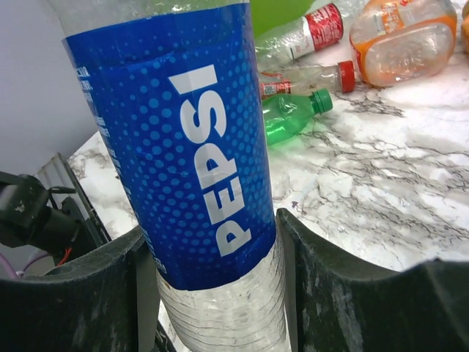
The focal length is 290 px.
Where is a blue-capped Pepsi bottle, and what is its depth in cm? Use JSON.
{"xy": [166, 71], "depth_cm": 6.2}
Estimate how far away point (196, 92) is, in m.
0.067
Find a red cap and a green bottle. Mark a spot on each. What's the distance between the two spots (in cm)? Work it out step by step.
Red cap: at (346, 67), depth ≈ 37.9 cm
Green bottle: at (289, 113), depth ≈ 36.2 cm
Difference in the image plane ≈ 10.2 cm
Depth difference = 37.9 - 36.2 = 1.7 cm
Straight-line distance = √(difference in the image plane² + depth difference²) = √(10.2² + 1.7²) = 10.3 cm
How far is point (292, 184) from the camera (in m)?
0.361
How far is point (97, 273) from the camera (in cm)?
7.2
